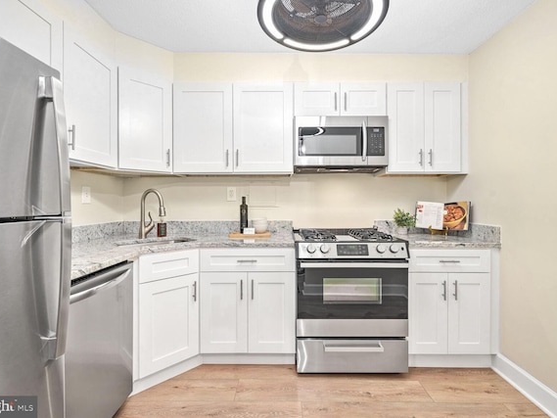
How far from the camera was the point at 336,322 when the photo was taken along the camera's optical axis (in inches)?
88.4

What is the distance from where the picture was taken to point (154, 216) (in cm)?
292

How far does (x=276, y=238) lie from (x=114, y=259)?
47.4 inches

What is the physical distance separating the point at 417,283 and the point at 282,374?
1152mm

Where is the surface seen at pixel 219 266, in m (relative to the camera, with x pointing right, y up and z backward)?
(-0.42, -0.42, -2.34)

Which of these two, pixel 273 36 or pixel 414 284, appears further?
pixel 414 284

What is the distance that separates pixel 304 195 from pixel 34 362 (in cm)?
227

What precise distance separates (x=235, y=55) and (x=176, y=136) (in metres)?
0.84

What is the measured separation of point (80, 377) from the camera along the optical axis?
4.68ft

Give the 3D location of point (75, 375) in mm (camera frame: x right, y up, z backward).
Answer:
(-866, -712, -1399)

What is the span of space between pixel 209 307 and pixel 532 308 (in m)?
2.08

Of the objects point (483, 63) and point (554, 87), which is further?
point (483, 63)

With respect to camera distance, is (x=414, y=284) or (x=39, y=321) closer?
(x=39, y=321)

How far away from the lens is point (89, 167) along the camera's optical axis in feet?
7.20

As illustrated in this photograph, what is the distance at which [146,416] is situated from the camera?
1840 mm

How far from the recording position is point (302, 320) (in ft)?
7.42

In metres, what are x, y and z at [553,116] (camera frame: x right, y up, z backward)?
(1.55, 0.52, -1.81)

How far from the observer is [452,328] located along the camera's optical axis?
7.54 ft

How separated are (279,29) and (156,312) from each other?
1.80 m

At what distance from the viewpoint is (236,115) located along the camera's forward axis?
8.57 ft

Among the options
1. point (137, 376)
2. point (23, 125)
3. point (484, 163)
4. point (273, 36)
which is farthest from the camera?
point (484, 163)

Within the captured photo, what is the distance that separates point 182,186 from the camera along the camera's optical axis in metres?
2.95

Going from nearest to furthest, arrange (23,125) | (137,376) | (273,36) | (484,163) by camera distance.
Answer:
1. (23,125)
2. (273,36)
3. (137,376)
4. (484,163)
